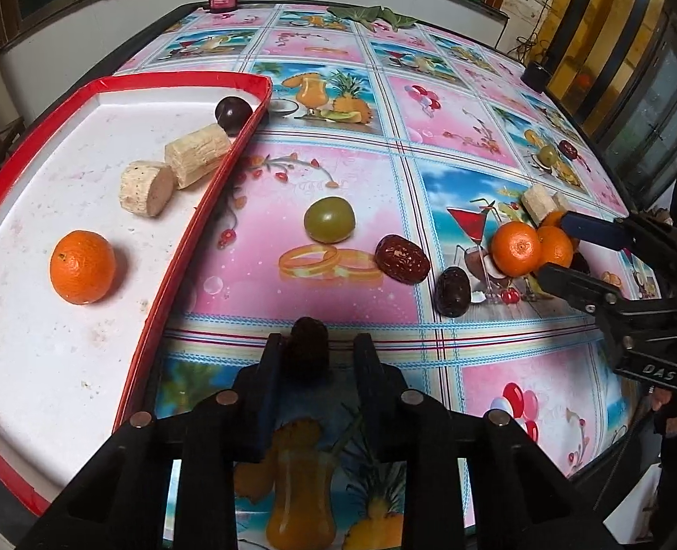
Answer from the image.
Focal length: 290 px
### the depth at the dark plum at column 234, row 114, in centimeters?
16.5 cm

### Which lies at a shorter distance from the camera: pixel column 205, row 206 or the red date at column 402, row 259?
pixel column 205, row 206

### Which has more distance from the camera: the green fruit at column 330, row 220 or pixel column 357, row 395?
the green fruit at column 330, row 220

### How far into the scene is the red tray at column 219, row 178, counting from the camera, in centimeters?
13.0 cm

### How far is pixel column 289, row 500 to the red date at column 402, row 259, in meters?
0.124 m

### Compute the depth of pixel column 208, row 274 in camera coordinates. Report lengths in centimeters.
13.6 cm

